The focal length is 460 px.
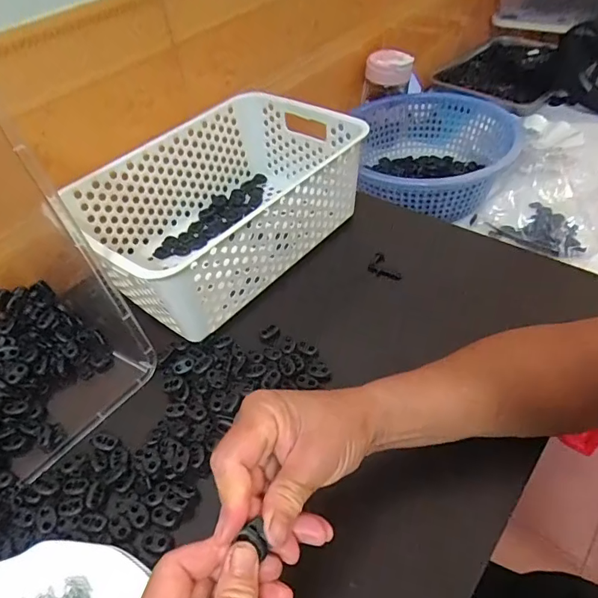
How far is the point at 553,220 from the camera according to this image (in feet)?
2.160

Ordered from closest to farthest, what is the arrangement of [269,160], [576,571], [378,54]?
[269,160] < [378,54] < [576,571]

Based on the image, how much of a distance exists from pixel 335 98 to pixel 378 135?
4.09 inches

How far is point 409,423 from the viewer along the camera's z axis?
0.994ft

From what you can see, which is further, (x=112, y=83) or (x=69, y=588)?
(x=112, y=83)

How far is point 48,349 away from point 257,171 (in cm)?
36.7

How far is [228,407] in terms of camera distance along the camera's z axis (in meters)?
0.390

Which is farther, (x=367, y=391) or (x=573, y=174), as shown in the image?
(x=573, y=174)

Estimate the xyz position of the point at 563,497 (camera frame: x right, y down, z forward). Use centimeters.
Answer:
(58.4, 43.8, 102.0)

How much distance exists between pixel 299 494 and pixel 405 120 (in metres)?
0.714

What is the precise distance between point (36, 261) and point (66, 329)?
0.085m

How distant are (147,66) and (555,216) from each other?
57.1cm

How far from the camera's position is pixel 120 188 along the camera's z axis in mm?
527

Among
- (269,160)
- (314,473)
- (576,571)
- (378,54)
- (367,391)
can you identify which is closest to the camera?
(314,473)

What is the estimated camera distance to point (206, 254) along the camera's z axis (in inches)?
15.55

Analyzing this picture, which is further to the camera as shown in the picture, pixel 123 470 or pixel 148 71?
pixel 148 71

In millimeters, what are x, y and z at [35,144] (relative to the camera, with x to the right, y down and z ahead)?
(-256, -150, 449)

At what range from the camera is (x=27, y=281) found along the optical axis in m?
0.487

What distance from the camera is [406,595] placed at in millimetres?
365

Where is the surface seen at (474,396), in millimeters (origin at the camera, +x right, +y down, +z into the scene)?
(117, 65, 309)

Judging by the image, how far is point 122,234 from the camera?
54.6 cm

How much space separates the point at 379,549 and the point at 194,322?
25.3 cm

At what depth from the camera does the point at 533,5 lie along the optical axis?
0.953 meters
